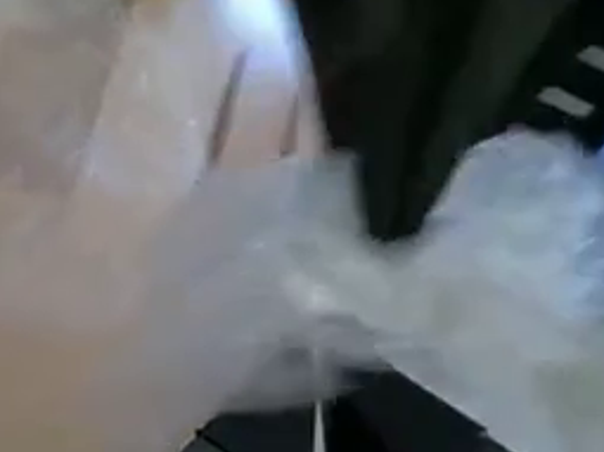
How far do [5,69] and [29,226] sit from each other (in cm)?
7.9

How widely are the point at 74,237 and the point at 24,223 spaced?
17 mm

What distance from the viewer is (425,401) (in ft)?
0.278

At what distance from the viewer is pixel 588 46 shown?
0.587 meters

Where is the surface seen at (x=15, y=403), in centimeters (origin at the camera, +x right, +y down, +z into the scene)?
(-8.3, 5.1, 21.2)

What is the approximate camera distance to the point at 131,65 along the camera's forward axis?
33.5 centimetres

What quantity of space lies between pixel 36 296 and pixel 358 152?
0.442ft

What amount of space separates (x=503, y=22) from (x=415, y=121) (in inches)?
0.98

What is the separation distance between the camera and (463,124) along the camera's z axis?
15.1 cm

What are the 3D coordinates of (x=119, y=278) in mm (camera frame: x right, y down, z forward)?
(-63, 18, 259)

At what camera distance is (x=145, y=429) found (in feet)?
0.743

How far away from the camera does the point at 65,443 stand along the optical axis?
0.212 meters

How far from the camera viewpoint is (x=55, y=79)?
306 mm

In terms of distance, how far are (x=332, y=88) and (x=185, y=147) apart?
0.168 m

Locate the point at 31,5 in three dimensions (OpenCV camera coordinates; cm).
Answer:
(-11.9, -9.7, 33.0)

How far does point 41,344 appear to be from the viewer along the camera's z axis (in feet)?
0.747

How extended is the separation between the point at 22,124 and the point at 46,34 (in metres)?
0.059

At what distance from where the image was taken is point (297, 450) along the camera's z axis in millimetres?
71
